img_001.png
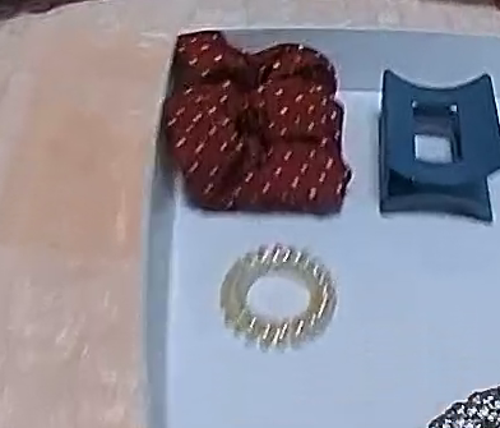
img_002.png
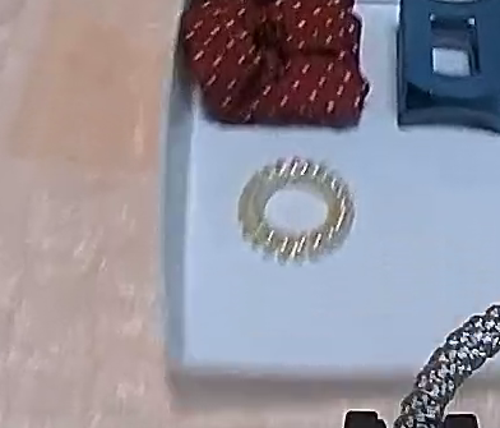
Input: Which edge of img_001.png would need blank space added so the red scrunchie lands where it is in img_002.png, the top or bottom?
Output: bottom
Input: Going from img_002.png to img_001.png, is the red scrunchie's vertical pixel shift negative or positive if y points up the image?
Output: negative
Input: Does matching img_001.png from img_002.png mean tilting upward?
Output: yes
